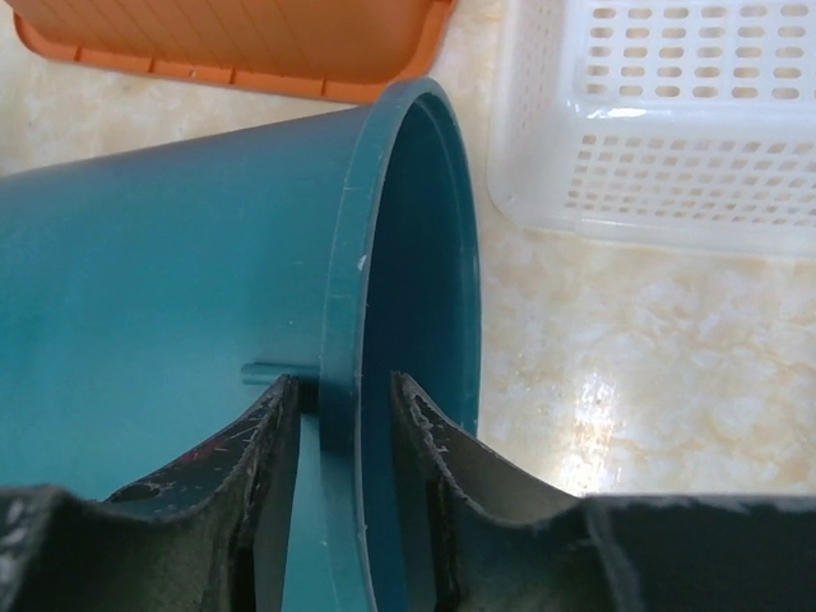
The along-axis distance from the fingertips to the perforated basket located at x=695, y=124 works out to 0.150 m.
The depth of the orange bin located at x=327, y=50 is 0.370 m.
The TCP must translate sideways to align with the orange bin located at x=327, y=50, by 0.018 m to the left.
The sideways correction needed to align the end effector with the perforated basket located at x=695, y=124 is 0.161 m to the right.
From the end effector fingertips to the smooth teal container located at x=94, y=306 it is 0.090 m.
